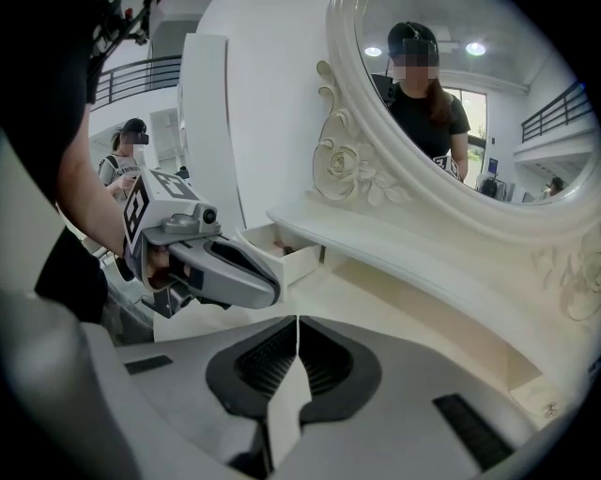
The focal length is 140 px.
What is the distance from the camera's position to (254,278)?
114 millimetres

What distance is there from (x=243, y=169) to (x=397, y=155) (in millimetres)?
760

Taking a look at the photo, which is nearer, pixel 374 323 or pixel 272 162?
pixel 374 323

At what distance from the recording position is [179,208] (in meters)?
0.116

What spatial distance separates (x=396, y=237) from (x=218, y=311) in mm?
309

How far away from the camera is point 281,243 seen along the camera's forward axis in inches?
13.37

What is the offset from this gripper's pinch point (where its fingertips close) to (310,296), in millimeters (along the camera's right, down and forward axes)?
(23, 34, 115)

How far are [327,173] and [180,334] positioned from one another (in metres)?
0.401

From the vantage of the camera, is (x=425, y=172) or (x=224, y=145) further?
(x=224, y=145)

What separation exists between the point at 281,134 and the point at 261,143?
5.74 inches

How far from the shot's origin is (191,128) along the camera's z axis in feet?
1.722

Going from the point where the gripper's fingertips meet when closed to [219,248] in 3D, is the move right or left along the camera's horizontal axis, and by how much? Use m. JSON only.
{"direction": "left", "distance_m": 0.083}

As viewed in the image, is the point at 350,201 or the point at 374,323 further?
the point at 350,201

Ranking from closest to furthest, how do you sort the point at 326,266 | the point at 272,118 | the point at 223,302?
1. the point at 223,302
2. the point at 326,266
3. the point at 272,118

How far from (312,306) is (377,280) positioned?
134 millimetres

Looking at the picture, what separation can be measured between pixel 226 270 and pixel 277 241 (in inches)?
9.53

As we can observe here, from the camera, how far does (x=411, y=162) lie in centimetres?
15.7

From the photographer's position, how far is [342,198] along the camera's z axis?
0.938 feet

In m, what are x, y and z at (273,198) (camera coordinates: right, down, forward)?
(-0.114, -0.190, 0.577)

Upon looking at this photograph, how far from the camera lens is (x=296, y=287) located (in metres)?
0.239

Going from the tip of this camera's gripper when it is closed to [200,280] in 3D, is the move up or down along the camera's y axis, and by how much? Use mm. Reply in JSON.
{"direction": "up", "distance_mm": 24}

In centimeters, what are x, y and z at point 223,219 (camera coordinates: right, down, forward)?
(-50.4, -15.4, 86.2)

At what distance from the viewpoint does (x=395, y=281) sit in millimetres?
235

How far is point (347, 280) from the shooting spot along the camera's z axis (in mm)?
248

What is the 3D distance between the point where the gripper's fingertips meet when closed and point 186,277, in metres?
0.094

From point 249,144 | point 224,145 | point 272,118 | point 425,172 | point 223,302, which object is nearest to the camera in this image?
point 223,302

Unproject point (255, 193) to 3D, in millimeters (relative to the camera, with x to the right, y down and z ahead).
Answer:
(-231, -256, 691)
